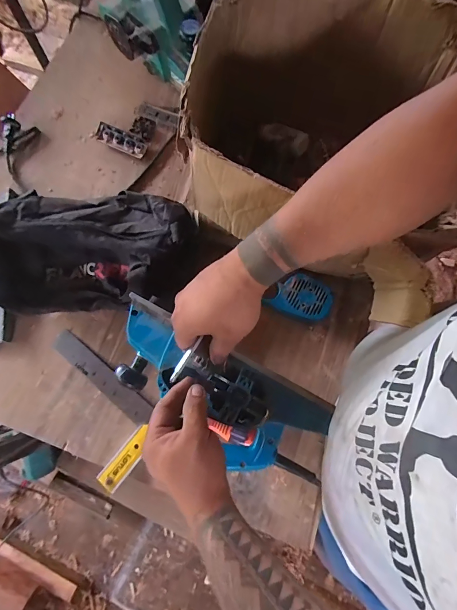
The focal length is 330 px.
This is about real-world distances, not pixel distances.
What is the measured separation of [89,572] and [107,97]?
1553mm

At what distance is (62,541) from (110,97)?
4.911 feet

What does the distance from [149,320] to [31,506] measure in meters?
1.290

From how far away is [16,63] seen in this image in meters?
1.788

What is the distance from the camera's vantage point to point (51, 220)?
1.819ft

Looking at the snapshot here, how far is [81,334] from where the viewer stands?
0.614 m

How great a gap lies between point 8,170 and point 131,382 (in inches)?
21.72

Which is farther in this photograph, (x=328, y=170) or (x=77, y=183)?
(x=77, y=183)

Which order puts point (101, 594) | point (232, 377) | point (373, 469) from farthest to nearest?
point (101, 594)
point (232, 377)
point (373, 469)

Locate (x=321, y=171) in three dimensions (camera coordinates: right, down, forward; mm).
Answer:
(90, -129, 317)

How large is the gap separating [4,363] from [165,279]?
0.328m

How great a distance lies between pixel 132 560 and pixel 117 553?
6.1 centimetres

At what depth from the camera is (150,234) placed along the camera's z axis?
0.574 metres

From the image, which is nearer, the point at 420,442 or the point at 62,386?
the point at 420,442

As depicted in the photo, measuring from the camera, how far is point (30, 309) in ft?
1.804

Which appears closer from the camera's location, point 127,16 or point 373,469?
point 373,469

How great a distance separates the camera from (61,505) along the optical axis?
1297 mm

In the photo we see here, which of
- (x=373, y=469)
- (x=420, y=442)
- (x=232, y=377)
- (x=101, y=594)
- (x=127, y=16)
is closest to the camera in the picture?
(x=420, y=442)

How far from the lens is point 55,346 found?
608 mm

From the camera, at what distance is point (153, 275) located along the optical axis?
55.6 cm

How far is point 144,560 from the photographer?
1.251m

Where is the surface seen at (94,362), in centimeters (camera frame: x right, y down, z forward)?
(-24.2, 10.3, 60.0)

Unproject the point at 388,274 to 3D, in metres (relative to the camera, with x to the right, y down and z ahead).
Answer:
(0.215, -0.041, 0.440)
